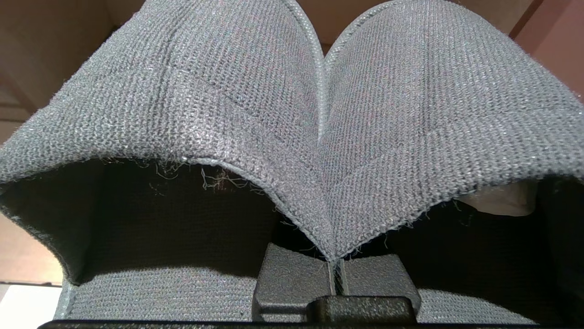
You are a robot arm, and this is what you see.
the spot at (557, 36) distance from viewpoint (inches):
20.8
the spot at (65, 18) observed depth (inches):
35.4
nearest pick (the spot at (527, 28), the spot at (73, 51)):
spot at (527, 28)
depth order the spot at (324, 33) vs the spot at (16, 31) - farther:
spot at (324, 33)
